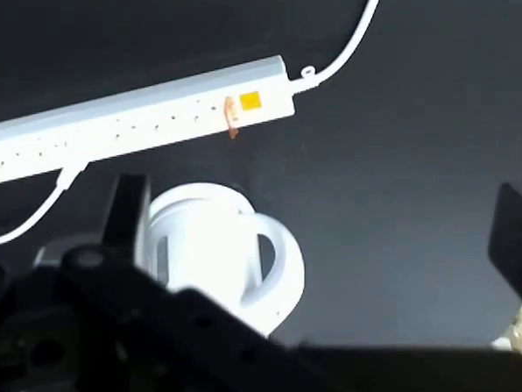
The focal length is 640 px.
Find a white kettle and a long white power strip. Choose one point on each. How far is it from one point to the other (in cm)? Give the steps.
White kettle: pixel (198, 243), depth ≈ 66.3 cm
Long white power strip: pixel (237, 96), depth ≈ 62.0 cm
Difference across the image ≈ 15.4 cm
Depth difference = 66.3 - 62.0 = 4.3 cm
Straight-line distance = sqrt(difference across the image^2 + depth difference^2) = sqrt(15.4^2 + 4.3^2) = 16.0 cm
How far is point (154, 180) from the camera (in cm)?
72.3
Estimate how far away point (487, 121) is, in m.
0.70
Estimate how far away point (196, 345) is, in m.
0.09
